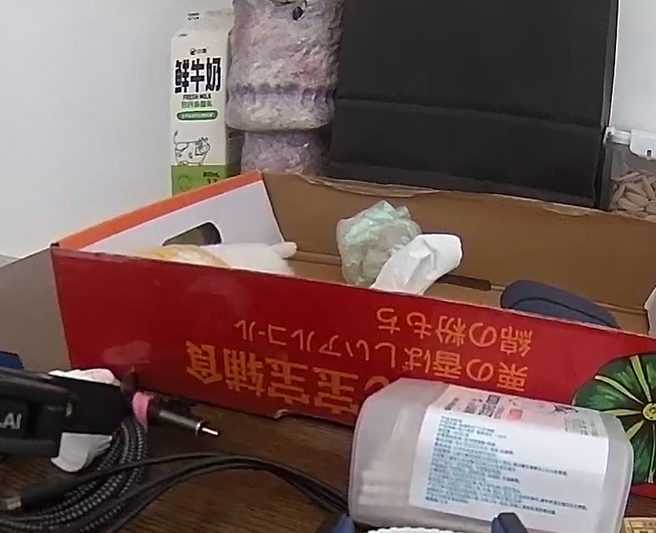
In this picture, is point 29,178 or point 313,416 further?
point 29,178

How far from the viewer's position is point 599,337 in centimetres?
20.2

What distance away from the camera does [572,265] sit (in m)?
0.416

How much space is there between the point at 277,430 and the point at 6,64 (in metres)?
1.042

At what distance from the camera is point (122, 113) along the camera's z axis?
88.7 cm

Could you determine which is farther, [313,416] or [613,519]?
[313,416]

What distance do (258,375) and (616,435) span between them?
0.156 meters

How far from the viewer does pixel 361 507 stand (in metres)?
0.170

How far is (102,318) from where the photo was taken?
0.977ft

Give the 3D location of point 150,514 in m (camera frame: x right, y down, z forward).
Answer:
(-0.069, 0.089, 0.213)

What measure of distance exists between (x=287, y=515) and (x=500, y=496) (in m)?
0.091

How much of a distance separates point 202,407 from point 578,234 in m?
0.279

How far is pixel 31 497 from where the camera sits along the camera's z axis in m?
0.202

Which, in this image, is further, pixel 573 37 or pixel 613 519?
pixel 573 37

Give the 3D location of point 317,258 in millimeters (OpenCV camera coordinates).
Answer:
(-8, -6, 498)

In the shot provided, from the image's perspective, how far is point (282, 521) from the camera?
0.210 metres

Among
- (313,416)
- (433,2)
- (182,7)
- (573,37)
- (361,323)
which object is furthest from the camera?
(182,7)

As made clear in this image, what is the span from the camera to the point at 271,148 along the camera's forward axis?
0.652 meters

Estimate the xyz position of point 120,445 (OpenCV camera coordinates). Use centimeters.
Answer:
(-8.7, 6.9, 23.8)

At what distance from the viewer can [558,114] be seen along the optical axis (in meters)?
0.500

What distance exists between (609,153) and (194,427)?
423 mm

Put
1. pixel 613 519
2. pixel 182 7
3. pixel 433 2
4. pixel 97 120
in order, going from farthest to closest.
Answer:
pixel 97 120 → pixel 182 7 → pixel 433 2 → pixel 613 519

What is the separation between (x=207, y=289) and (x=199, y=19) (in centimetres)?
53.8
